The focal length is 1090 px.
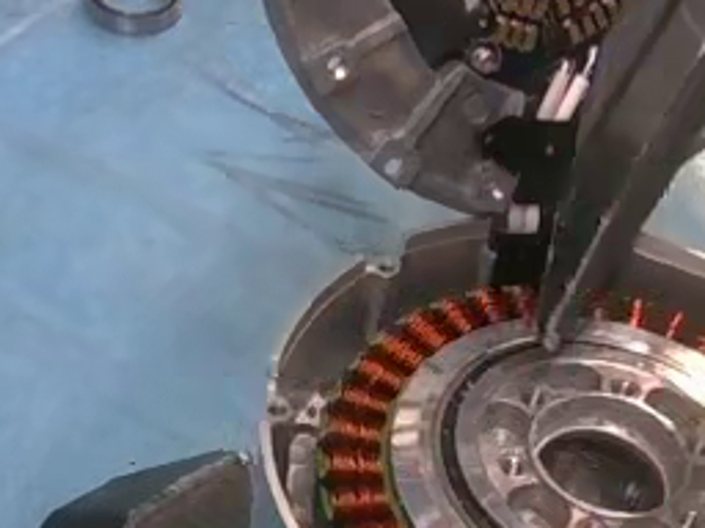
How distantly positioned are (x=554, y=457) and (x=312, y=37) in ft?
0.218

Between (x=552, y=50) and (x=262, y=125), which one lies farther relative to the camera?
(x=262, y=125)

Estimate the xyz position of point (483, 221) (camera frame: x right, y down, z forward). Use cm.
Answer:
(2.0, -0.6, 16.5)

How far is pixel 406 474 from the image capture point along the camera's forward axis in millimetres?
132

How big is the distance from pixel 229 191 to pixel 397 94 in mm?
64

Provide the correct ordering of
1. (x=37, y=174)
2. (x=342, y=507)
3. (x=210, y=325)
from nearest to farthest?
(x=342, y=507), (x=210, y=325), (x=37, y=174)

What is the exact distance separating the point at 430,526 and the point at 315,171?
0.109 meters

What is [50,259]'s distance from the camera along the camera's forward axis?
201mm

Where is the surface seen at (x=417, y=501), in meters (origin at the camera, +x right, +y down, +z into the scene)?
(0.008, 0.029, 0.129)

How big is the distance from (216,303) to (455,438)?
0.071m

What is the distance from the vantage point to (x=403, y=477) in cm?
13.2

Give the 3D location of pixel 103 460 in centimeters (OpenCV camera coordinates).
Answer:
(-3.8, 3.1, 17.1)

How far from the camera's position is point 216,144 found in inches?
8.89

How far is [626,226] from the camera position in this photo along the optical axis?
0.141 metres

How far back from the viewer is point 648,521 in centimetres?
13.1

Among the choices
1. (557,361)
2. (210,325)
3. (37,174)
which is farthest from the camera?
(37,174)

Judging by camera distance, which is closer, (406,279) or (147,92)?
(406,279)

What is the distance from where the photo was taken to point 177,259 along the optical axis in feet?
0.666

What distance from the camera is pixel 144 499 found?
0.082m

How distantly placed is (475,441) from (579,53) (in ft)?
0.196

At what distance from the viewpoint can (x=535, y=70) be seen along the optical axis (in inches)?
6.33

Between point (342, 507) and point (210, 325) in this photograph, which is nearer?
point (342, 507)
